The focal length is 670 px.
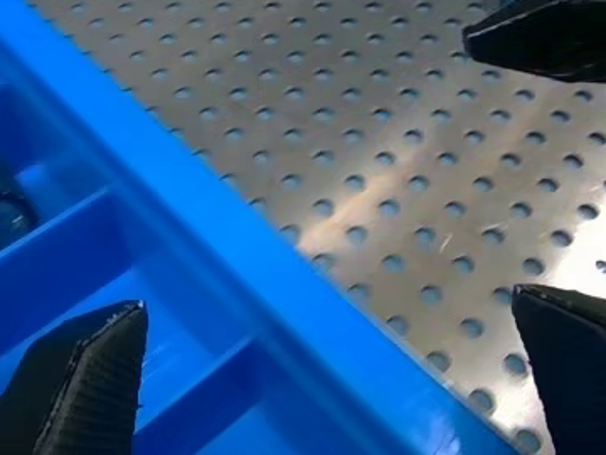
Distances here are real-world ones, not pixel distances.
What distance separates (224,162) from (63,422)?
0.173 metres

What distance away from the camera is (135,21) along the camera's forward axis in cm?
28.7

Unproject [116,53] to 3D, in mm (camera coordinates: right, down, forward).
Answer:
(-77, -72, 272)

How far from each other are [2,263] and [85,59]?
57mm

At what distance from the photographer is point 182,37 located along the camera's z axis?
0.915ft

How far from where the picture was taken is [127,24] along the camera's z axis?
285 millimetres

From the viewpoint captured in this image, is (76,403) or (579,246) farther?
(579,246)

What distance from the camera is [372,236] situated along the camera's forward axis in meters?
0.217

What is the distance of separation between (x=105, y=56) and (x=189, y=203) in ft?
0.505

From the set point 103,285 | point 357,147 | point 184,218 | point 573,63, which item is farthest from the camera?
point 357,147

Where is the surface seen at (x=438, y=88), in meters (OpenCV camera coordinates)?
(0.052, -0.053, 0.258)

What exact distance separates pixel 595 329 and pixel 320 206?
0.147 m

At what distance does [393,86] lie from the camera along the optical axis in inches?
10.19

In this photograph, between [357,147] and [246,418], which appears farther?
[357,147]

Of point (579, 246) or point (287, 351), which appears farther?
point (579, 246)

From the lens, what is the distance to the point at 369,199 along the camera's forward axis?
0.226 m

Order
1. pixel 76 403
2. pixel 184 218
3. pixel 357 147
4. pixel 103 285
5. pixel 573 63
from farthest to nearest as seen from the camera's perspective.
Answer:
pixel 357 147 → pixel 103 285 → pixel 184 218 → pixel 573 63 → pixel 76 403

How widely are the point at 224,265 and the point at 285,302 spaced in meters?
0.016

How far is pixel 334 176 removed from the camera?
0.232m

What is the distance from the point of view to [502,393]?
0.187 m

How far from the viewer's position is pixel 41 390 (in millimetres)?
72

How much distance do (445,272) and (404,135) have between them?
0.059 metres

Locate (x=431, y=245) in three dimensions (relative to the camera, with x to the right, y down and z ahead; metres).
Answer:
(0.041, 0.006, 0.214)
